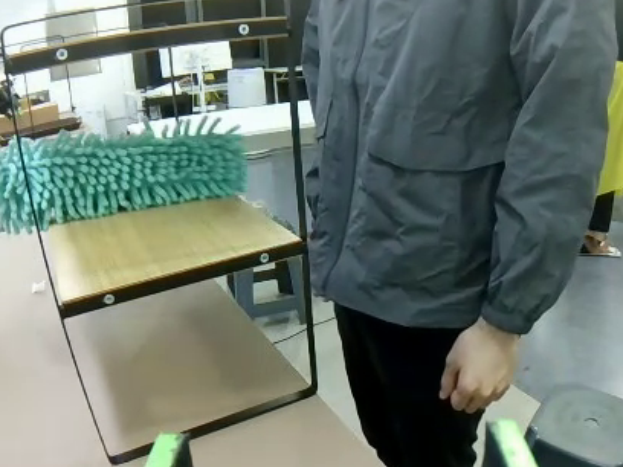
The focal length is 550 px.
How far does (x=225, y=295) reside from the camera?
28.82 inches

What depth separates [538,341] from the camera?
2025 mm

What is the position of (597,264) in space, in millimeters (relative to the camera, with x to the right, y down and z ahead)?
(1511, 141, 2640)

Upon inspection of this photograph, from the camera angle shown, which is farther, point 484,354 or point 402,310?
point 402,310

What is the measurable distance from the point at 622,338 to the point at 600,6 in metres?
1.929

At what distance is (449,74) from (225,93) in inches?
217.95

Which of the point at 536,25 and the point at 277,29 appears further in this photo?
the point at 536,25

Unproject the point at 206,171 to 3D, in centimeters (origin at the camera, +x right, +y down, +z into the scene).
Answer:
(-11.4, -6.8, 59.4)

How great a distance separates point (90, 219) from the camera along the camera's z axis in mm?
552

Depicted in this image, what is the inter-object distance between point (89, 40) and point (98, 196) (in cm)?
25.9

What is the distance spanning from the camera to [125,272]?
41.8 cm

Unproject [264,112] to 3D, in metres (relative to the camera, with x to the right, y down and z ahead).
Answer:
(-0.211, -0.556, 2.471)

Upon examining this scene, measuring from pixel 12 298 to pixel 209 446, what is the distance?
1.572 ft

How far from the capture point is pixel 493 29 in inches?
20.62

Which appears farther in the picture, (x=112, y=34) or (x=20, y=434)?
(x=20, y=434)

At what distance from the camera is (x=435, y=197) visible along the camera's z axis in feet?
1.972

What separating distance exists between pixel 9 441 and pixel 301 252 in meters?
0.342

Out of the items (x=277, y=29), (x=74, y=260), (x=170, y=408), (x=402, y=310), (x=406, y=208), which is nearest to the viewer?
(x=277, y=29)

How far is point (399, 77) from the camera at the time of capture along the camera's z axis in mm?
581

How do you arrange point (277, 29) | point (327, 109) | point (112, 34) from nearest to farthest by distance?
point (112, 34), point (277, 29), point (327, 109)

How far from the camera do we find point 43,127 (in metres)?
2.293

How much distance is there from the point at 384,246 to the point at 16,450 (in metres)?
0.467

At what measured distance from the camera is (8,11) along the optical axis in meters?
5.353
